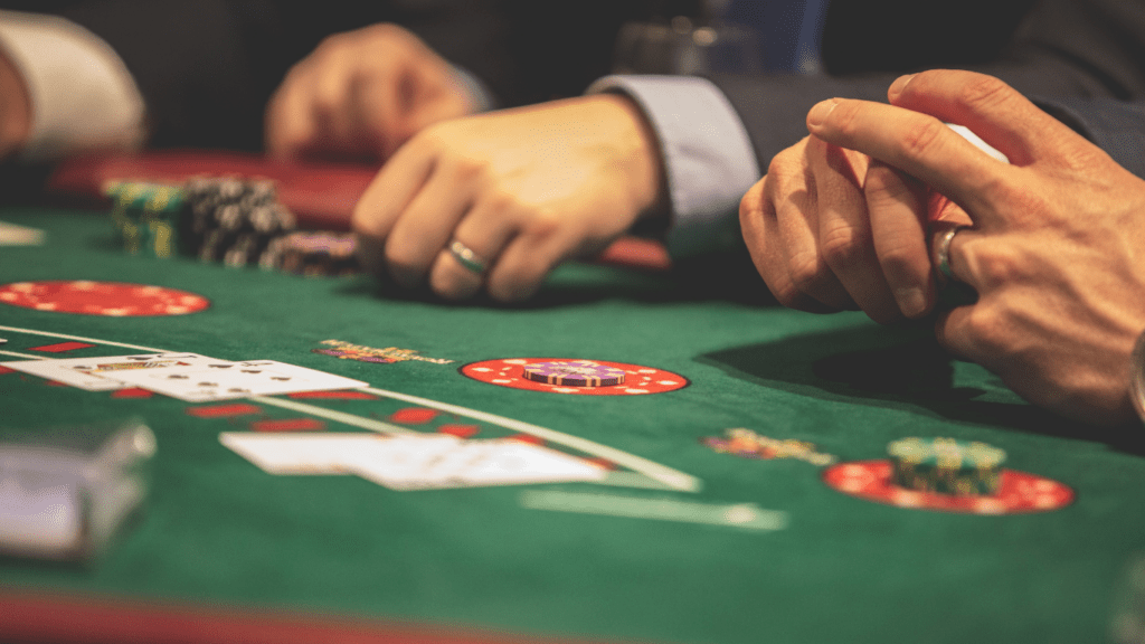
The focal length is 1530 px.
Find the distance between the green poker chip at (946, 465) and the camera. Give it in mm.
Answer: 523mm
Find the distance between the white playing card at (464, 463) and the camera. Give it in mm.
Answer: 522mm
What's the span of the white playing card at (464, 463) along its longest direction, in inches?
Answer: 3.5in
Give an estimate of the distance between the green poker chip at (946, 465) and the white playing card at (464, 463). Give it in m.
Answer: 0.165m
